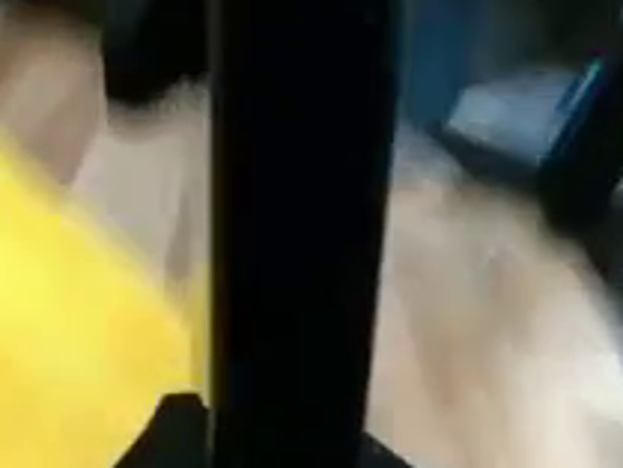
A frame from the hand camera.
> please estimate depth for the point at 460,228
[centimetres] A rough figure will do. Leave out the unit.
52
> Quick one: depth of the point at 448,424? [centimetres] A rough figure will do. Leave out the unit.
35
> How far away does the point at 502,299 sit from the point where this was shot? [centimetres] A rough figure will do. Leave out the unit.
47
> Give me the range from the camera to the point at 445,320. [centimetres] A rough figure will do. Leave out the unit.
42
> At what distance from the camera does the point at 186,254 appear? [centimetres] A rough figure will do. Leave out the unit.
36
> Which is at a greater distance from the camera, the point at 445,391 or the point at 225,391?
point at 445,391
